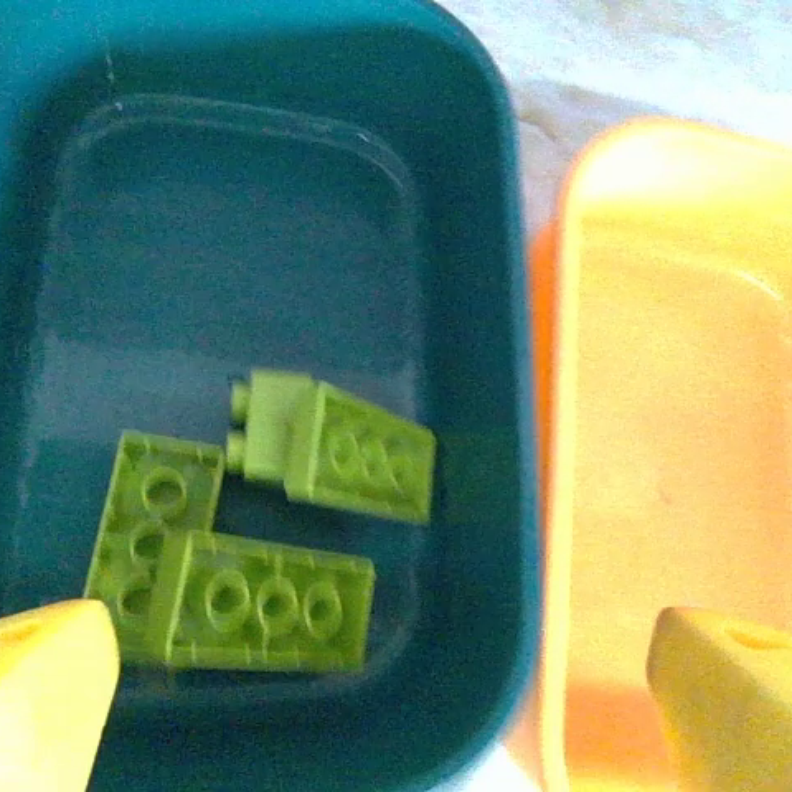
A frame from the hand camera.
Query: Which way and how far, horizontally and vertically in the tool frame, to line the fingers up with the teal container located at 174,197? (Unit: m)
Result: Left 0.078 m / up 0.035 m.
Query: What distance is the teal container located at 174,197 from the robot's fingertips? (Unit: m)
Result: 0.199 m.
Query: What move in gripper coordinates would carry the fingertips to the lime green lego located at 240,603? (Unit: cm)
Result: Left 4.0 cm / down 5.9 cm / forward 6.9 cm.
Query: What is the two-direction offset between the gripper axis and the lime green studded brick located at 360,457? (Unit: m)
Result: Left 0.007 m / down 0.033 m.
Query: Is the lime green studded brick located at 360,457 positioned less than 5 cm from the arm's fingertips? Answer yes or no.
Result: No.
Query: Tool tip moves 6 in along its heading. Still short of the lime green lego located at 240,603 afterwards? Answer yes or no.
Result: No.
